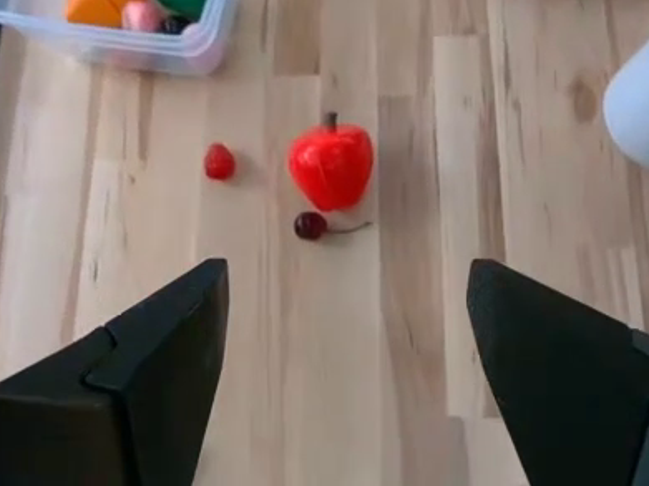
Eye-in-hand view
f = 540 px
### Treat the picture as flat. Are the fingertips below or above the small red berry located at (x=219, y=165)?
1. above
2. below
2.

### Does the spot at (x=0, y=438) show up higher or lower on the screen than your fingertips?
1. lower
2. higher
1.

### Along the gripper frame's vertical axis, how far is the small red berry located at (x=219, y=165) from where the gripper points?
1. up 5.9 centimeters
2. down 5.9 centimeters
2.

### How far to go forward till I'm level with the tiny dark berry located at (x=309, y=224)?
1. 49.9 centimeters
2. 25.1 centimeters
2.

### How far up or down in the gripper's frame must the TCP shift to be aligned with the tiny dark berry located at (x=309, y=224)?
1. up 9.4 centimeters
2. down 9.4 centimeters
2.

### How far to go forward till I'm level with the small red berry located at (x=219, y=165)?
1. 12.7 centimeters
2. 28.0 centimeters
2.

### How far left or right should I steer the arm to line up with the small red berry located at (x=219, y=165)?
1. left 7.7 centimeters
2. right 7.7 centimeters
1.

